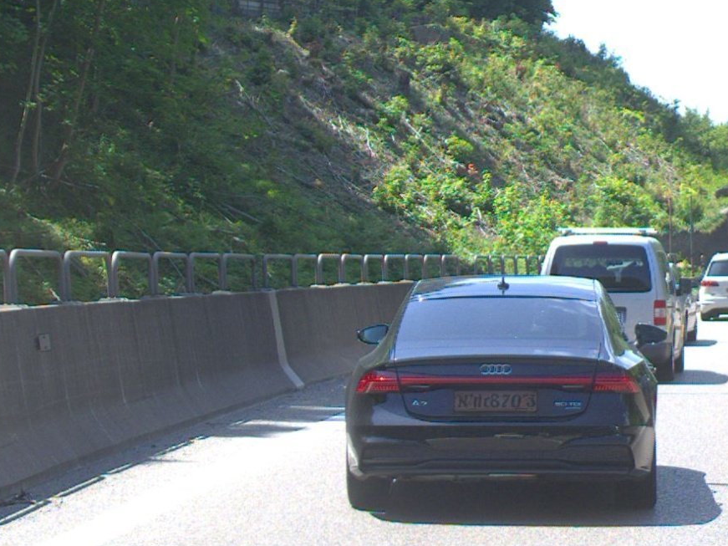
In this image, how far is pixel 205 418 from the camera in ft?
81.5

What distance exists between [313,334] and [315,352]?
15.7 inches

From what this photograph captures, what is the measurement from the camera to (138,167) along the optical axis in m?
77.0

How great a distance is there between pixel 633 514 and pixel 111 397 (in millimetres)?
6045

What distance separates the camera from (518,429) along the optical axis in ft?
52.7

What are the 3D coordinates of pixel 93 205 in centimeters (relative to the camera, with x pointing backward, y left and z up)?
(-7791, 735, 182)

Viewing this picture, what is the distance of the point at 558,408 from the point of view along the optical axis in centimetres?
1608

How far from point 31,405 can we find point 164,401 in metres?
5.00

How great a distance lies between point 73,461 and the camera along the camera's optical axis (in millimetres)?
19382

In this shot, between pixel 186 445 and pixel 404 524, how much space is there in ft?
22.0

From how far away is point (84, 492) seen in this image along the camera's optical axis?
18403mm

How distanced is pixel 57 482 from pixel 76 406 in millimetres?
1817

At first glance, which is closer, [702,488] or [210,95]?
[702,488]

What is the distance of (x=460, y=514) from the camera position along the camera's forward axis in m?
16.9

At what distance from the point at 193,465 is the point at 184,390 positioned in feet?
13.5

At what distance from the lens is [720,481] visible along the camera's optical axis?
1948 cm

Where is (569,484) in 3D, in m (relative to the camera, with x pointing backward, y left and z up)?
(-16.14, -1.16, -1.18)

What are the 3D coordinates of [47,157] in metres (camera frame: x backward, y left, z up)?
(-76.92, 8.48, 3.06)

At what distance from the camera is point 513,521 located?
16.6 metres
